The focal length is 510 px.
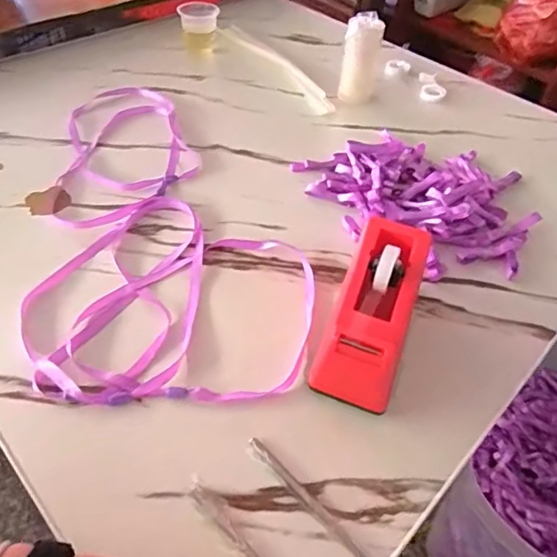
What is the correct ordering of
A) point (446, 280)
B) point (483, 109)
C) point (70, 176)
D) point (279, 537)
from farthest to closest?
point (483, 109), point (70, 176), point (446, 280), point (279, 537)

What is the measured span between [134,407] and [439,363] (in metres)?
0.25

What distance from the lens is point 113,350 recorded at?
41.9 cm

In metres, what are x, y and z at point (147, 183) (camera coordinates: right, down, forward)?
(-0.145, -0.105, 0.557)

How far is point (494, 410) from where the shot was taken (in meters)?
0.42

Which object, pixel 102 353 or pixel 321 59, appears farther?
pixel 321 59

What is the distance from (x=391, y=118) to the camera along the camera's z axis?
29.23 inches

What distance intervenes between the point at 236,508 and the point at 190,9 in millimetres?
737

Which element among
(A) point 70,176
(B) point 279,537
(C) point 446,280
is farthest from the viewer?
(A) point 70,176

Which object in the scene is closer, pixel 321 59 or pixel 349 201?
pixel 349 201

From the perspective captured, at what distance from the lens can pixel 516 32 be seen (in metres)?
1.51

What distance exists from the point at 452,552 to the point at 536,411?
256 millimetres

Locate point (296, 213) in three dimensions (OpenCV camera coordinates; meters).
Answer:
(0.020, -0.071, 0.550)

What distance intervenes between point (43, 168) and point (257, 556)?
1.501 ft

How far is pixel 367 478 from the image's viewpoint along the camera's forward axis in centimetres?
37.0

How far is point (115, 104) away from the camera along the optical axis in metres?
0.68

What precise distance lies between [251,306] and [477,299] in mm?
213

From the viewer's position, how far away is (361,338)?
36.4 centimetres

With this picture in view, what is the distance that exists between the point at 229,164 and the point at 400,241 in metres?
0.26

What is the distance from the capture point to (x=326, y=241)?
522mm

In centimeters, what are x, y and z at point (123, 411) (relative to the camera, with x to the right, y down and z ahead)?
(-11.4, 9.6, 38.5)

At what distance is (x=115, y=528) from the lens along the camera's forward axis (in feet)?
1.11
